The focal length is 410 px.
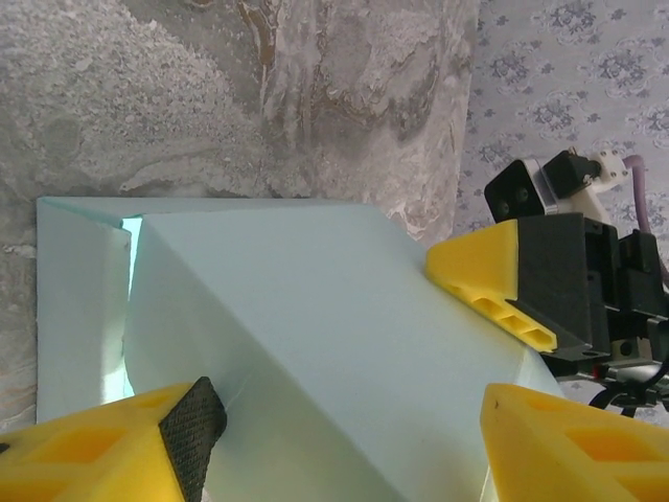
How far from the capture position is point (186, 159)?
0.164m

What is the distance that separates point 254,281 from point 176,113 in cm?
8.7

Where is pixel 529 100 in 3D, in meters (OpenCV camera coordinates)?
(0.251, -0.200, 0.539)

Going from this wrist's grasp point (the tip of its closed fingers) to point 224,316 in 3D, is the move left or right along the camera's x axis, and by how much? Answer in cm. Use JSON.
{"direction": "left", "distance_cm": 2.8}

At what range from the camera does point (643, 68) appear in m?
0.470

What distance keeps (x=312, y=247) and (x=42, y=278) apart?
82mm

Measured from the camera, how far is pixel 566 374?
189mm

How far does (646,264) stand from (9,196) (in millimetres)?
241

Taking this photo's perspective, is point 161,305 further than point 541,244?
No

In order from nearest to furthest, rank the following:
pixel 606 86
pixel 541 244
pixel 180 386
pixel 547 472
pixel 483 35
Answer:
1. pixel 547 472
2. pixel 180 386
3. pixel 541 244
4. pixel 606 86
5. pixel 483 35

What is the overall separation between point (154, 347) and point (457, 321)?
10.7cm

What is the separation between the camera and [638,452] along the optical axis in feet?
0.210

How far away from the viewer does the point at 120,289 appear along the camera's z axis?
106mm

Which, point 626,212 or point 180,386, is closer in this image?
point 180,386

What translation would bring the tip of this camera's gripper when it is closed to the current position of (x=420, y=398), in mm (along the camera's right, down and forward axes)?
(19, 2, 11)

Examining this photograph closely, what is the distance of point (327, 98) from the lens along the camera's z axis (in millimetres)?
242

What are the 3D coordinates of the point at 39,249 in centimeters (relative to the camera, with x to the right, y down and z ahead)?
(-8.9, -0.1, 12.1)

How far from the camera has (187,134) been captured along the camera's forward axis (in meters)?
0.162

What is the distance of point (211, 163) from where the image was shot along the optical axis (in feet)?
0.576

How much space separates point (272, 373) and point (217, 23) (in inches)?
5.64

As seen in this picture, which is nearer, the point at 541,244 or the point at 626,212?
the point at 541,244

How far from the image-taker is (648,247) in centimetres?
18.6

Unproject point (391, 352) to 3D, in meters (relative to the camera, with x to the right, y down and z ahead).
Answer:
(0.014, 0.028, 0.114)

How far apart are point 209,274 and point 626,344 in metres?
0.177

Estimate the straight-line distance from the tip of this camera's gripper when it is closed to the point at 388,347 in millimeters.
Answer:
27

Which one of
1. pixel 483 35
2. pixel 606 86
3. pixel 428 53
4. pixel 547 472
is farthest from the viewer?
pixel 483 35

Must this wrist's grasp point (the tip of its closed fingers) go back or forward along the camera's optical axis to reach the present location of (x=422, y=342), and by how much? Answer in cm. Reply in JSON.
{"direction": "forward", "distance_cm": 3.6}
